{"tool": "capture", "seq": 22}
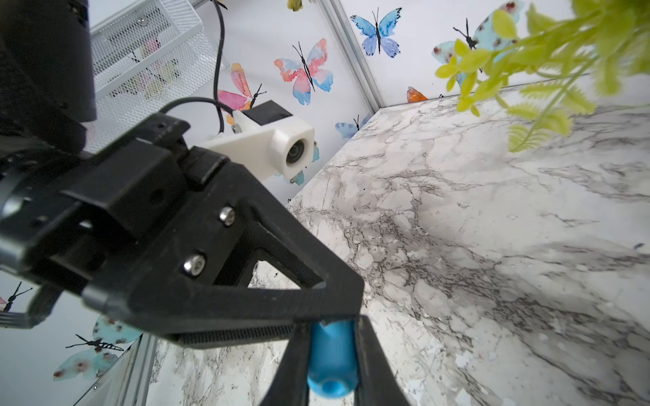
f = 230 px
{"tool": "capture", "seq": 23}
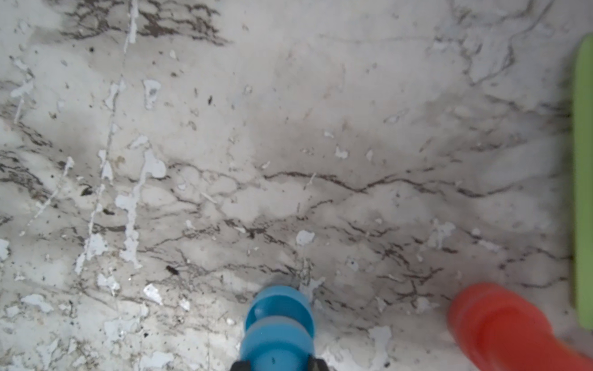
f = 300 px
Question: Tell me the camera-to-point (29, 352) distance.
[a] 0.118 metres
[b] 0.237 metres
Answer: a

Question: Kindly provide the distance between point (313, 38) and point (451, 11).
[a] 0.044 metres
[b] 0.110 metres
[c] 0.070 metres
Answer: a

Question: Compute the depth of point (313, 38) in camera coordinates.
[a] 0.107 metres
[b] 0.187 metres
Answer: a

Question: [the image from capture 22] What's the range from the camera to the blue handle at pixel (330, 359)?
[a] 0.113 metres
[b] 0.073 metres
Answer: b

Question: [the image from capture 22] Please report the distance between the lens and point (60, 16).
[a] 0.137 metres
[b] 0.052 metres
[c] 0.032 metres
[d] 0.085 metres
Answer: d

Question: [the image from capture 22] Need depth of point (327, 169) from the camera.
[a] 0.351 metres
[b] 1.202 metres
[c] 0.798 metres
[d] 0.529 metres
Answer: d

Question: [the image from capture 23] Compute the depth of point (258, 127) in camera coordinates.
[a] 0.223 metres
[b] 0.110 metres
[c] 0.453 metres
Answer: b

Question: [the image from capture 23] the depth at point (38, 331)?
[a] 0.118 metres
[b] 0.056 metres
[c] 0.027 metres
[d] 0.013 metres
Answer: a

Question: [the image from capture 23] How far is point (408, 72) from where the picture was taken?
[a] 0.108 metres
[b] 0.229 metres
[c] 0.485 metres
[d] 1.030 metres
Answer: a

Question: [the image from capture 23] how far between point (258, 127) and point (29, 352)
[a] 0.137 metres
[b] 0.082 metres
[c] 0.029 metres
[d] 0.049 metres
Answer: a

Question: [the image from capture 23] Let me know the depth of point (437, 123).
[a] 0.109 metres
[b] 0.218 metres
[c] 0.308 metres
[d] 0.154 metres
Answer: a

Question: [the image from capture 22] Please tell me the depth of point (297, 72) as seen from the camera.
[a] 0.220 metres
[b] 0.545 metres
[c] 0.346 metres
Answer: b

